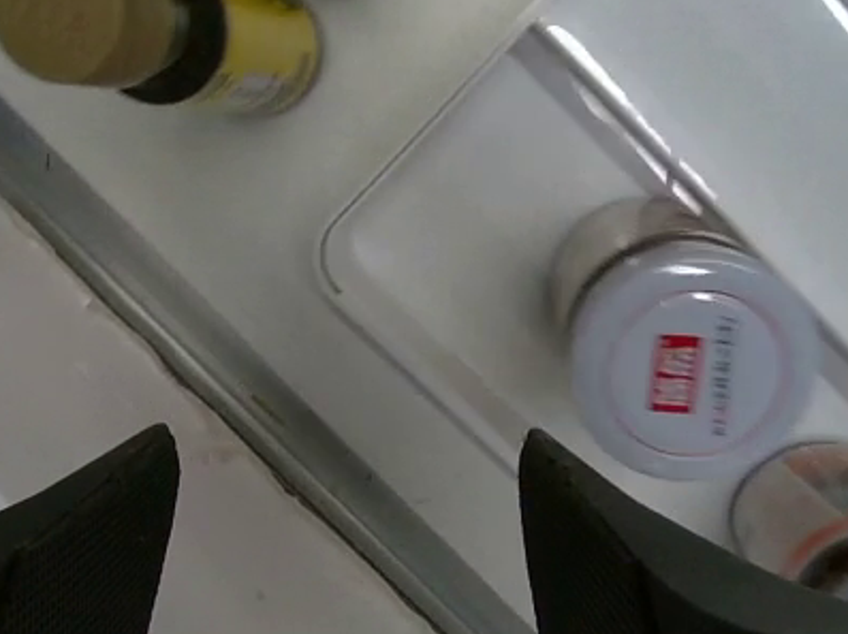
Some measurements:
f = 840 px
1. Along the gripper's pointing direction, would the tiny yellow bottle at (154, 26) lie beyond a 200 mm advance? Answer yes or no.
no
2. Relative to the hand, does the tiny yellow bottle at (154, 26) fall on the left or right? Use a full sentence.
Measured against the claw, the tiny yellow bottle at (154, 26) lies left.
